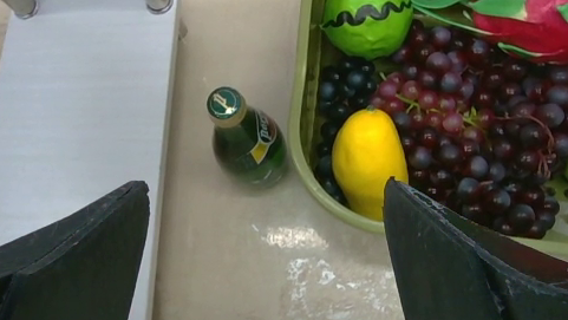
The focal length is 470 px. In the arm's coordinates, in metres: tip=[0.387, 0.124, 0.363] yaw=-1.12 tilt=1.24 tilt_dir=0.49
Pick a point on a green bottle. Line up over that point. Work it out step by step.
Green bottle: at (249, 148)
Where the gripper would land: (311, 272)
Error right in the picture ≈ -0.042 m
Error up in the picture ≈ 0.089 m
Picture right, in the arm's axes = (cos(yaw), sin(yaw)) = (cos(-1.12), sin(-1.12)) = (0.436, -0.900)
Picture up, in the arm's axes = (-sin(yaw), cos(yaw)) = (0.900, 0.436)
Move = error right × picture right + error up × picture up = -0.042 × (0.436, -0.900) + 0.089 × (0.900, 0.436) = (0.062, 0.077) m
New position = tip + move = (0.387, 0.124) + (0.062, 0.077) = (0.449, 0.201) m
Distance to move = √(0.062² + 0.077²) = 0.099 m
Lined up before the move (within 0.02 m)? 0.099 ≥ 0.02, so no
